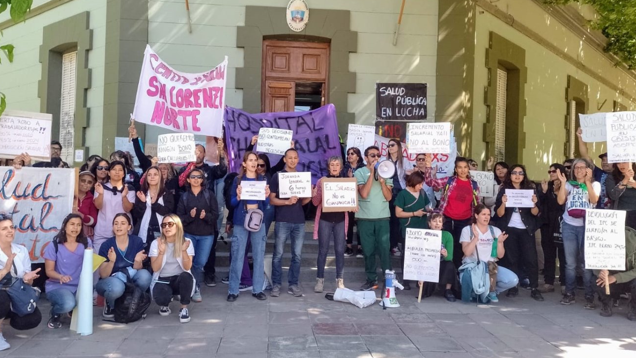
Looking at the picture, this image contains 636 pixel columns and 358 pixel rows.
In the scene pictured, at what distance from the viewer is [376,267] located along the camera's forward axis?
829 cm

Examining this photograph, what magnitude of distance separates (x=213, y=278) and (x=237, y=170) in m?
1.87

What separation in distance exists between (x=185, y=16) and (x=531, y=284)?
7.39 m

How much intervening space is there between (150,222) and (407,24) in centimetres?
625

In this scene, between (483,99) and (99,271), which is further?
(483,99)

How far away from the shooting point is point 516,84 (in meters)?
12.4

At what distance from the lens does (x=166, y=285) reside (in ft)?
20.3

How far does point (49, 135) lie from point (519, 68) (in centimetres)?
978

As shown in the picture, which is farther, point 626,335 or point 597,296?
point 597,296

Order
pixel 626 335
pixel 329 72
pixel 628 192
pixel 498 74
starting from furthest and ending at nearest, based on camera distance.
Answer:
1. pixel 498 74
2. pixel 329 72
3. pixel 628 192
4. pixel 626 335

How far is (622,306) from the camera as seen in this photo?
7.41 metres

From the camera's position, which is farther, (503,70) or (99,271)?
(503,70)

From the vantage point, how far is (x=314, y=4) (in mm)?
10257

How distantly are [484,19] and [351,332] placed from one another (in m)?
7.77

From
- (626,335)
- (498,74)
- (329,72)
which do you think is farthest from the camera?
(498,74)

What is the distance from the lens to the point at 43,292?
6982mm

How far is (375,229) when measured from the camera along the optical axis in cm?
759

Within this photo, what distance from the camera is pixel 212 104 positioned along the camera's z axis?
332 inches

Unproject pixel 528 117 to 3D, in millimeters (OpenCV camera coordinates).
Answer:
(4800, -1413, 12664)

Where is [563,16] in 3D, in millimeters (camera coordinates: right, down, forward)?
(6255, -4124, 14088)

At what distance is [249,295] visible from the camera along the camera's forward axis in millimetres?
7235

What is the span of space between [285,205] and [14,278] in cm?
328

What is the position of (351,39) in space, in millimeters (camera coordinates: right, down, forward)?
(620, -2617, 10272)
